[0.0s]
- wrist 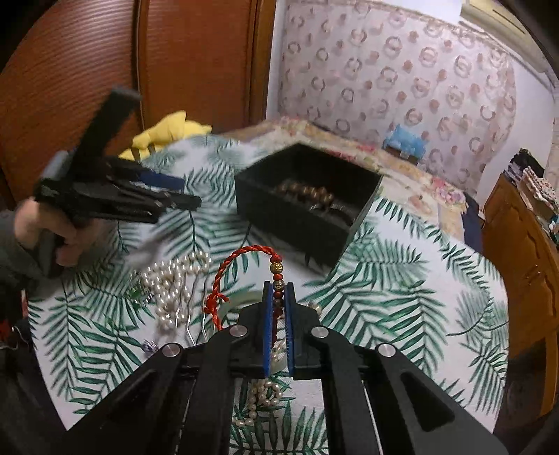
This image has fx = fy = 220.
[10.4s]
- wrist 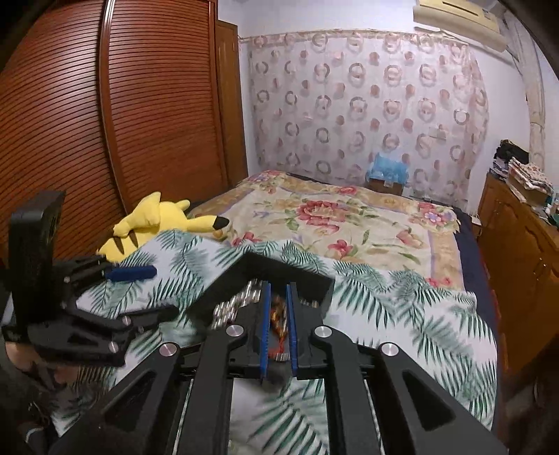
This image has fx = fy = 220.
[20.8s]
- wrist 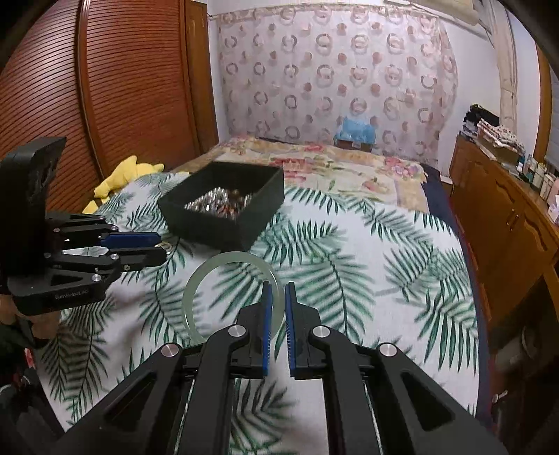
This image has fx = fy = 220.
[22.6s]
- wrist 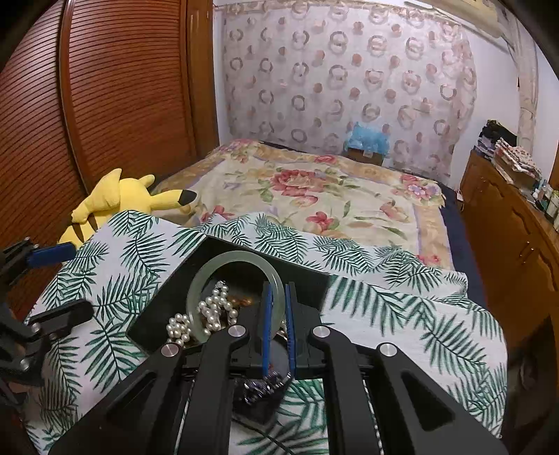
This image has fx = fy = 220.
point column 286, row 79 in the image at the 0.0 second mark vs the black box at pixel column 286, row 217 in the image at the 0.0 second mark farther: point column 286, row 79 in the image at the 0.0 second mark
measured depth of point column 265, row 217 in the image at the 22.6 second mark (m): 0.712
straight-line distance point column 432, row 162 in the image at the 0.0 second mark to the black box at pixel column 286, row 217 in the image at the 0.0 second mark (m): 2.006
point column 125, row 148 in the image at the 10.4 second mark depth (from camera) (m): 0.727
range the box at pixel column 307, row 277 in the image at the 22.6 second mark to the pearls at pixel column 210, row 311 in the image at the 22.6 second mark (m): 0.090
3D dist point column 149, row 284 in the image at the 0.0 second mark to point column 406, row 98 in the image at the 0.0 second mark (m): 2.109
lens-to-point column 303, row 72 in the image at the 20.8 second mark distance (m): 1.551
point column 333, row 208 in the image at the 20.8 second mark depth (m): 0.308
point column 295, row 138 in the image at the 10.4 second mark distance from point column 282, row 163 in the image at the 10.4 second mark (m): 0.328
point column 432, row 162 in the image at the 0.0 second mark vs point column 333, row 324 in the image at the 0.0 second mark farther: point column 432, row 162 in the image at the 0.0 second mark
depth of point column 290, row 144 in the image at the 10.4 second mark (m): 2.049
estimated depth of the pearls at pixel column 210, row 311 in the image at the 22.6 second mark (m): 0.172
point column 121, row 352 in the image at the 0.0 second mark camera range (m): 0.129
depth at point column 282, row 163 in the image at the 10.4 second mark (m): 2.212
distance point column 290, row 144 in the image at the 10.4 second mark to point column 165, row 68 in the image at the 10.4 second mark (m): 1.500
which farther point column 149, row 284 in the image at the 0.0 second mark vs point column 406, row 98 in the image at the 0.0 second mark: point column 406, row 98 in the image at the 0.0 second mark
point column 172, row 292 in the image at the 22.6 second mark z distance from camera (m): 0.176
